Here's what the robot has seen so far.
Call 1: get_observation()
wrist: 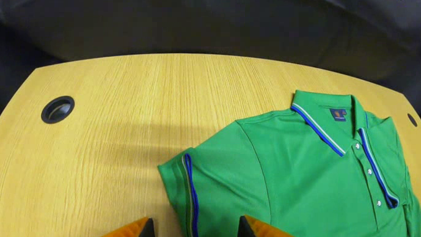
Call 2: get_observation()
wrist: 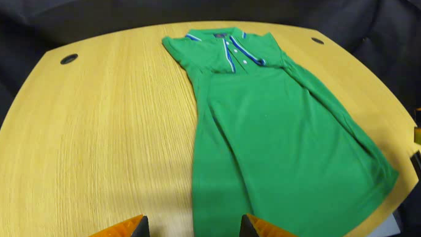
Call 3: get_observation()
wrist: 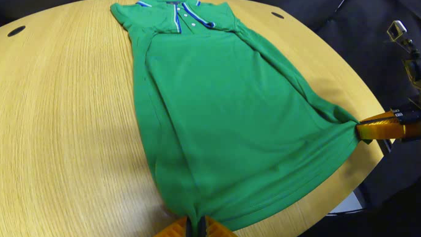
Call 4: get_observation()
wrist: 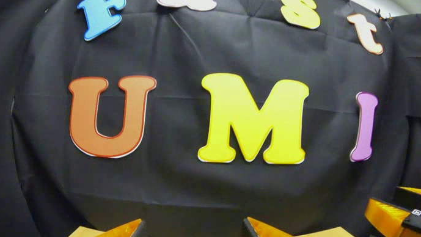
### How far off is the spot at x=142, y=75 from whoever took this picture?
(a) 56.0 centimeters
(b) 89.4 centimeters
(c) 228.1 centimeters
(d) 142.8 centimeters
a

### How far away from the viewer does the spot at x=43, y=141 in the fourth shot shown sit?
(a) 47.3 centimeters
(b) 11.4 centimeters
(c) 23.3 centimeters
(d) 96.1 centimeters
a

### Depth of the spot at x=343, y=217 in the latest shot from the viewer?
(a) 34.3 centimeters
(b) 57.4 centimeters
b

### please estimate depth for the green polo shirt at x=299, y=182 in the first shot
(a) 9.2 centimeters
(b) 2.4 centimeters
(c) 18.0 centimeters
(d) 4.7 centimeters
c

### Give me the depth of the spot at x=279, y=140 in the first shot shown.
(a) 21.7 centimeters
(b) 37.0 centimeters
a

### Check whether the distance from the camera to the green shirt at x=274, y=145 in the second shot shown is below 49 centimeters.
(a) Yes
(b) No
a

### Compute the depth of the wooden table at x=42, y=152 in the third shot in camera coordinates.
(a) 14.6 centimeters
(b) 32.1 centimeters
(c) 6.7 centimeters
a

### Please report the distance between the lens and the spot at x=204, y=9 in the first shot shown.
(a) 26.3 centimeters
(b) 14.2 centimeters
a

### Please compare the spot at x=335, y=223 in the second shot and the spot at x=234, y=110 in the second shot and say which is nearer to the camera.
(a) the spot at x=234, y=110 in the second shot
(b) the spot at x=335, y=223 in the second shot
b

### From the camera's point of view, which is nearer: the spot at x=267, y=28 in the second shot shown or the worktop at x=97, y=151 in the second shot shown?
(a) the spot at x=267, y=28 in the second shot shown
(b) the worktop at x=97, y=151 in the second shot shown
b

